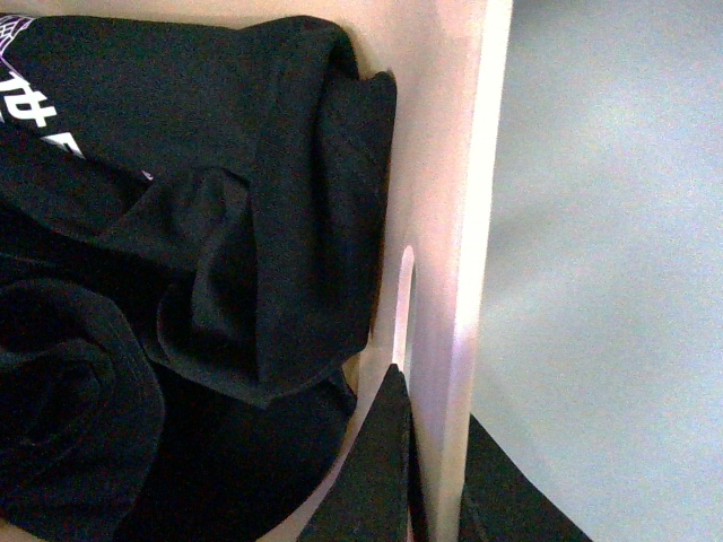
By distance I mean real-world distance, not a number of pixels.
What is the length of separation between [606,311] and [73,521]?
296 mm

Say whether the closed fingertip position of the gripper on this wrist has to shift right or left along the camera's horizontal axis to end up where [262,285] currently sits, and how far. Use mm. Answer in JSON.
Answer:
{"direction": "left", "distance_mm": 39}

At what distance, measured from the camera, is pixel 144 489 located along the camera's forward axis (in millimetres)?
199

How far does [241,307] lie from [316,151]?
0.067m

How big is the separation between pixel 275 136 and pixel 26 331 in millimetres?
124

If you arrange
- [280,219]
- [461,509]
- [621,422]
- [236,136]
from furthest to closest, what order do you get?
[621,422] > [236,136] > [280,219] > [461,509]

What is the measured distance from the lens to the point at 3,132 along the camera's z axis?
0.626ft

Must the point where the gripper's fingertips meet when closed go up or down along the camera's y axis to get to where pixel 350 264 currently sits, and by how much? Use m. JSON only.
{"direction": "up", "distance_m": 0.026}

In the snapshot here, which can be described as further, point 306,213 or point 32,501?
point 32,501

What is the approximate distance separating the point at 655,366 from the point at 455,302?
0.280 metres

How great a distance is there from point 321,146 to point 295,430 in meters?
0.131

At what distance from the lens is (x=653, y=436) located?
0.944 ft

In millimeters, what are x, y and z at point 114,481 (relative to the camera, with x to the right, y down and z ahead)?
(-109, 90, 196)

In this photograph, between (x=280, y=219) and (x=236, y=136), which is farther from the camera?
(x=236, y=136)

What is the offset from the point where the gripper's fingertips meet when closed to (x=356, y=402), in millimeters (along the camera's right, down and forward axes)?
(-10, 33, 98)

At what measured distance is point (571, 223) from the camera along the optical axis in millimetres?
263

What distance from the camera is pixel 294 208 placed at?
0.458 feet

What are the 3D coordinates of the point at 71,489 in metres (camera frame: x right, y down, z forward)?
(-0.126, 0.092, 0.193)

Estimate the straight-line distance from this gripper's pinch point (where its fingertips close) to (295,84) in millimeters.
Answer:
99

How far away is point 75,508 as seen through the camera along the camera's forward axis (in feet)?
0.626

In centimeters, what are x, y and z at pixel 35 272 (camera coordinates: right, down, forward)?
(-13.1, -0.2, 17.9)

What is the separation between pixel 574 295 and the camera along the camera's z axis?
0.271 metres

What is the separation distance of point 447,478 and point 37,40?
0.717 ft

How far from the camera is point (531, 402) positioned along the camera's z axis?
28.1 centimetres

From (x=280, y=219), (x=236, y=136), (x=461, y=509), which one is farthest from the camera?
(x=236, y=136)

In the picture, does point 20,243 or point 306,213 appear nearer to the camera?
point 306,213

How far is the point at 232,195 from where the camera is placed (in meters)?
0.193
